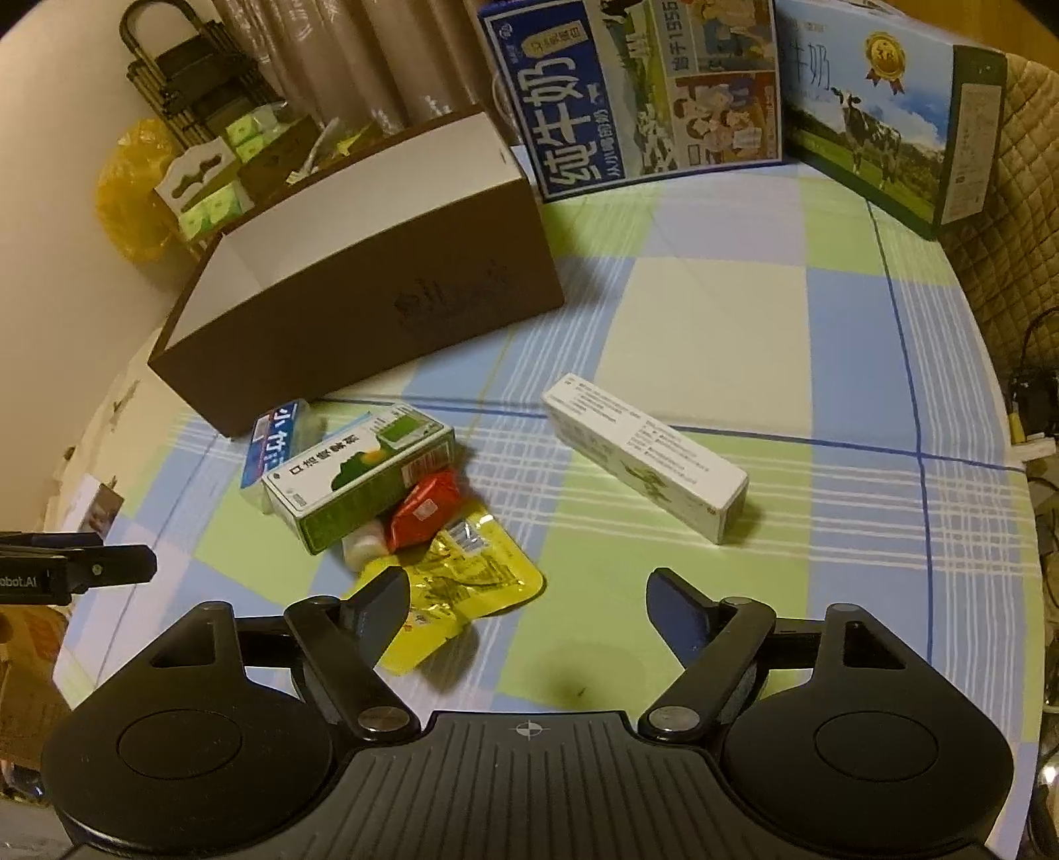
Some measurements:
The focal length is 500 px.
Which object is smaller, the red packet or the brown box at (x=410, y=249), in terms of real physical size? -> The red packet
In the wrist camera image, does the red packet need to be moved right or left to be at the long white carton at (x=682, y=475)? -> Right
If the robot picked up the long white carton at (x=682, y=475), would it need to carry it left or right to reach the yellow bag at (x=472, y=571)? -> Left
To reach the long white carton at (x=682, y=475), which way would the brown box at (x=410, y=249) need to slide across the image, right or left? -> Right
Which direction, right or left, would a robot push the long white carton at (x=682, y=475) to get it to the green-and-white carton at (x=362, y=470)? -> Left
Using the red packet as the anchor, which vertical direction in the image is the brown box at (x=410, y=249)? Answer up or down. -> Up
